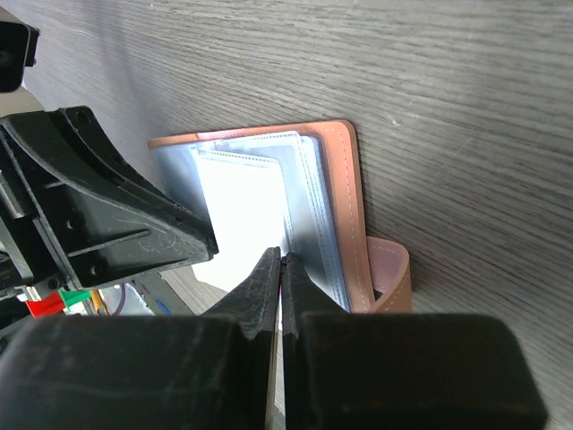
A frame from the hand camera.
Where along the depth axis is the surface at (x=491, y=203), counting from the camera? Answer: 87 millimeters
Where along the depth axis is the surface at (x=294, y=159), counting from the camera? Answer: 124 millimeters
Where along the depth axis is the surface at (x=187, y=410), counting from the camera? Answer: 29 millimeters
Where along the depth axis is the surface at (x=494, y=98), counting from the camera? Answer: 78 millimeters
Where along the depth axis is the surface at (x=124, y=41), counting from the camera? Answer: 214 millimeters
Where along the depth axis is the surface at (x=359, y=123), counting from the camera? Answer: 108 millimeters
